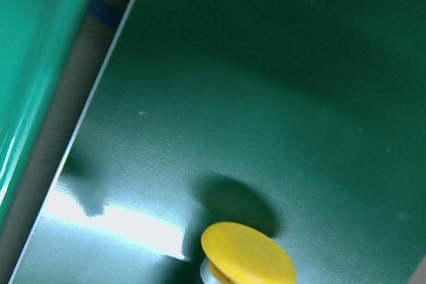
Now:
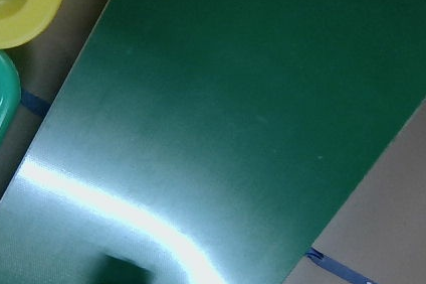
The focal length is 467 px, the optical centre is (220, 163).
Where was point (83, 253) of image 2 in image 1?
[201, 173]
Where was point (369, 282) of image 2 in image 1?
out of view
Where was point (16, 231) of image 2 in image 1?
[110, 147]
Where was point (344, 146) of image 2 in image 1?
out of view
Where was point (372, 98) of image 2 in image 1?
out of view
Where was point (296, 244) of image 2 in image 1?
out of view
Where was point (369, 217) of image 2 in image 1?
out of view
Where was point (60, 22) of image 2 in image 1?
out of view
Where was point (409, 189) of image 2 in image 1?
out of view
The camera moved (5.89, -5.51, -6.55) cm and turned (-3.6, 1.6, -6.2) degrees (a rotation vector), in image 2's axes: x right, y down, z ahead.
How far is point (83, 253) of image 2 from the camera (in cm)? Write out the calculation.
Same point in image 1: (201, 173)
Lens distortion: small
Corrected for the turn = (201, 173) rotated by (3.6, -1.6, 6.2) degrees = (189, 141)
Parallax in y = 141 - 253 = -112 px
Pixels from centre = 141 - 163 = -22 px
Depth = (focal length * move down - pixels from centre * move ahead) / parallax = (467 * (-5.51) - (-22) * (-6.55)) / (-112) = (-2573.17 - 144.1) / (-112) = -2717.27 / (-112) = 24.3 cm
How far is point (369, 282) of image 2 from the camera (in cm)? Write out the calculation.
Same point in image 1: out of view, so can't triangulate
Estimated depth ≈ 34.9 cm
